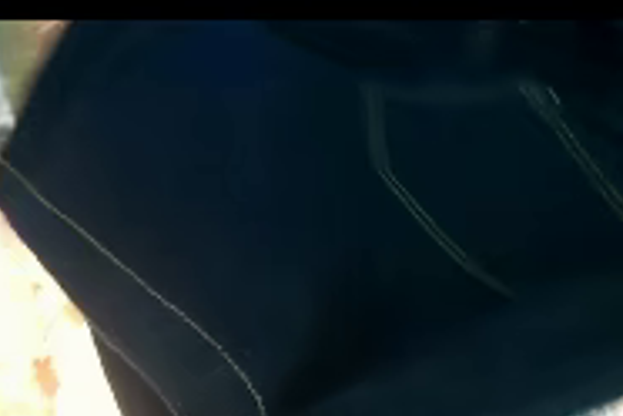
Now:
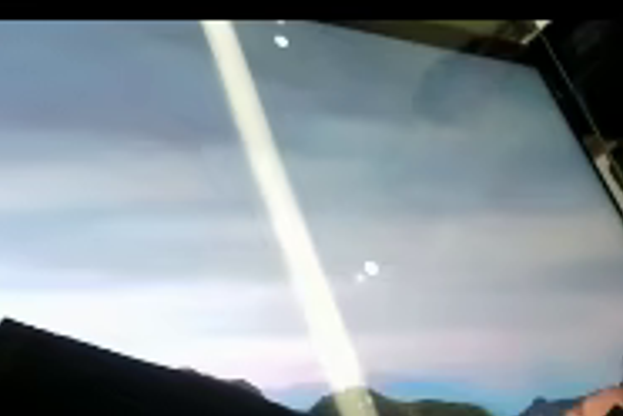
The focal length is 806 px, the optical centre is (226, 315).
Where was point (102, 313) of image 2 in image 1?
out of view
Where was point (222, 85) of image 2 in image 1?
out of view
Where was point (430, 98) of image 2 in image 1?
out of view
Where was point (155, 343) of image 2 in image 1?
out of view
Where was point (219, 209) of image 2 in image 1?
out of view
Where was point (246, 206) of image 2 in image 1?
out of view
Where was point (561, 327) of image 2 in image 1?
out of view
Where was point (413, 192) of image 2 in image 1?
out of view
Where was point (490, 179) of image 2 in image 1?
out of view
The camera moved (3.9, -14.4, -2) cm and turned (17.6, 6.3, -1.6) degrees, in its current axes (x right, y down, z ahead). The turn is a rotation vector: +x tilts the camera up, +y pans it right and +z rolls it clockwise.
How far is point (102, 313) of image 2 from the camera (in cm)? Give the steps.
Match in image 1: out of view, so can't triangulate
Estimated depth ≈ 57.5 cm
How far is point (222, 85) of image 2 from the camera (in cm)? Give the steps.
Match in image 1: out of view, so can't triangulate
Estimated depth ≈ 77.6 cm
